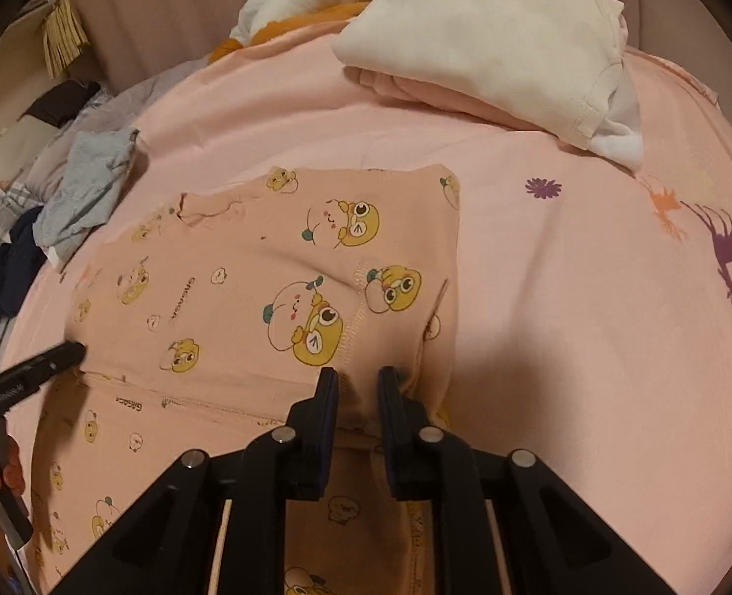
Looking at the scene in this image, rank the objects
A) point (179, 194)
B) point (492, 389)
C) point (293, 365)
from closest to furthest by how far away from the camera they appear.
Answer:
point (492, 389) < point (293, 365) < point (179, 194)

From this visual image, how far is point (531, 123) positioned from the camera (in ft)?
0.605

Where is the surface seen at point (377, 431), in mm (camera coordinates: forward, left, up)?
(107, -5, -51)

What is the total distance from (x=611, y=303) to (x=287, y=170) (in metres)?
0.245

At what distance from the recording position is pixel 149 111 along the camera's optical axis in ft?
1.095

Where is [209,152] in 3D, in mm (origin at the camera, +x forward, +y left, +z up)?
(315, 199, 187)

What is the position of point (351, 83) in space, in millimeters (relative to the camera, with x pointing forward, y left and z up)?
(258, 15, 226)

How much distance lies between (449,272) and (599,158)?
17.7 centimetres

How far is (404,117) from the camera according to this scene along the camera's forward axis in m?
0.244

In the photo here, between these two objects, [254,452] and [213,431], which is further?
[213,431]

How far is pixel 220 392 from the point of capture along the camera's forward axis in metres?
0.133

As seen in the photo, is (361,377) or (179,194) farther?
(179,194)

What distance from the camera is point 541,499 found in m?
0.053

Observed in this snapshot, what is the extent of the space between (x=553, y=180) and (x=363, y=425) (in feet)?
0.614

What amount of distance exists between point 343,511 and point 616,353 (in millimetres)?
134

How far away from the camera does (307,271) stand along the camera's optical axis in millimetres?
163

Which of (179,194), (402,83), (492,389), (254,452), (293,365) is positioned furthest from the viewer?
(179,194)

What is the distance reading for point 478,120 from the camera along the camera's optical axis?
0.218 meters

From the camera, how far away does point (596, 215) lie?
140 millimetres

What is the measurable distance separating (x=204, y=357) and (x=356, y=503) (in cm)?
11.0

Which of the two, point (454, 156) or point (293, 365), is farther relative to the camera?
point (454, 156)

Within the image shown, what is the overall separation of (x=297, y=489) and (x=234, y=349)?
0.327 feet

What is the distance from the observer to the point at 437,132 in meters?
0.216
